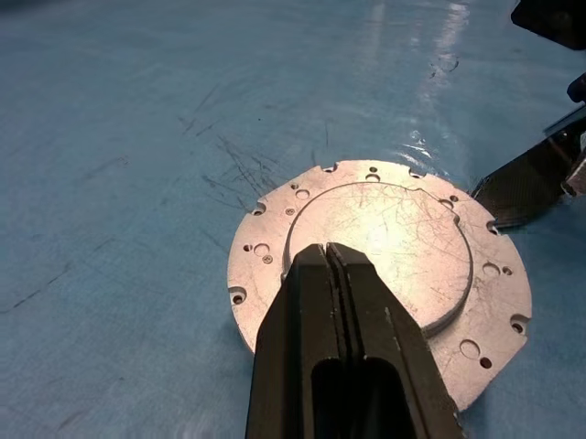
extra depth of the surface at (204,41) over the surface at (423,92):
7.4 centimeters.
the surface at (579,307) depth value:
14.7 centimeters.
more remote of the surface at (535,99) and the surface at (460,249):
The surface at (535,99).
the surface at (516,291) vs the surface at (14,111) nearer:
The surface at (516,291).
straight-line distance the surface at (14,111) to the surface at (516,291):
32.5 centimeters.
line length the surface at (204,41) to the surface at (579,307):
36.1 centimeters.
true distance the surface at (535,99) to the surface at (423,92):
8.4 centimeters.
